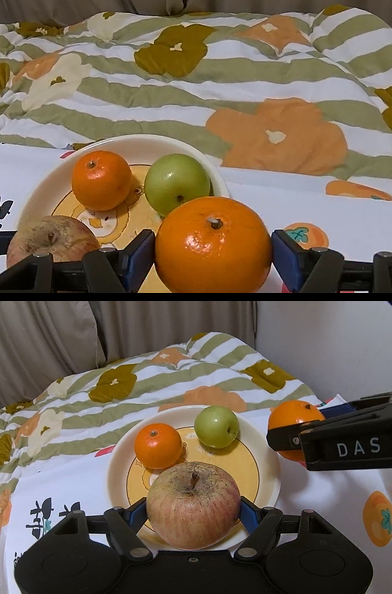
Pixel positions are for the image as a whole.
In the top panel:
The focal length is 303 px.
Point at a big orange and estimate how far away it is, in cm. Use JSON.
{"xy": [212, 252], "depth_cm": 11.5}
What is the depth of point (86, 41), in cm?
110.6
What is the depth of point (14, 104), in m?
0.82
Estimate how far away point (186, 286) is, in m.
0.12
